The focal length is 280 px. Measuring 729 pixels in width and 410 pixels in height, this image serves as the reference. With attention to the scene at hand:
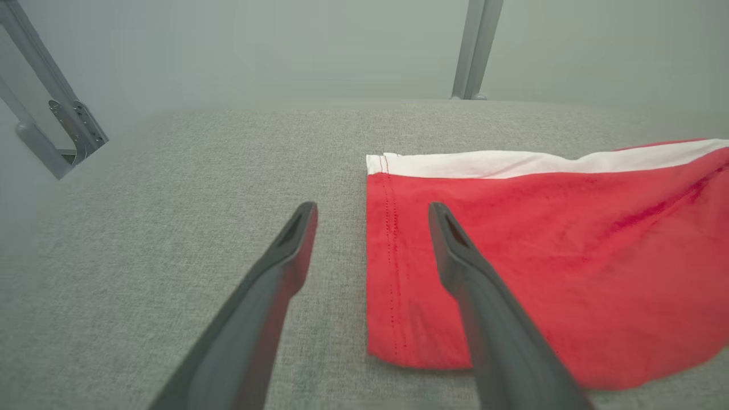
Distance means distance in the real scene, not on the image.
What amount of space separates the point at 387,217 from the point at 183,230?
14.8 cm

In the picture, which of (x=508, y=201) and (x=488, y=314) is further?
(x=508, y=201)

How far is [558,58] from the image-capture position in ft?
2.037

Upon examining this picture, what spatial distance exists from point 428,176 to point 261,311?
16.9cm

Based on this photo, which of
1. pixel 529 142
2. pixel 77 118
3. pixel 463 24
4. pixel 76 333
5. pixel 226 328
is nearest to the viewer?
pixel 226 328

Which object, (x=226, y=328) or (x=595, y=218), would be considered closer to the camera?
(x=226, y=328)

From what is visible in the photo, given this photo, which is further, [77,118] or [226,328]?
[77,118]

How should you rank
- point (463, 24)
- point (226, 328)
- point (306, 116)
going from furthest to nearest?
1. point (463, 24)
2. point (306, 116)
3. point (226, 328)

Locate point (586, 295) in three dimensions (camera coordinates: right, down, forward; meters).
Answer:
(0.116, 0.053, 0.143)

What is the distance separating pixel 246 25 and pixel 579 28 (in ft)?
2.343

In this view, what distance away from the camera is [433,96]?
0.679 m

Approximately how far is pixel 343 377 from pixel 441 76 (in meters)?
0.659

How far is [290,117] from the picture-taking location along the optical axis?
1.081ft

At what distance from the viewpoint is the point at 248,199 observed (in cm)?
22.0

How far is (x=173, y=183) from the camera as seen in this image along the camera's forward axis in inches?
9.40

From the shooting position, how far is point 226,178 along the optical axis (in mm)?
241

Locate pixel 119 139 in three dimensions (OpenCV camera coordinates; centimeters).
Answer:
(-29.5, -6.6, 31.9)

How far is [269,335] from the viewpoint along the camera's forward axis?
0.069 meters

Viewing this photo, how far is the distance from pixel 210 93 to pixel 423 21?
0.534 meters

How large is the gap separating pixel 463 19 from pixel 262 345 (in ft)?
2.242

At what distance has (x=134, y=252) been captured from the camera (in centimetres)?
18.6

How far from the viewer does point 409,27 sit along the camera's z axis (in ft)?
1.907

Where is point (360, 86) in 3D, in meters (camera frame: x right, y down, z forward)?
(-0.014, -0.262, 0.668)
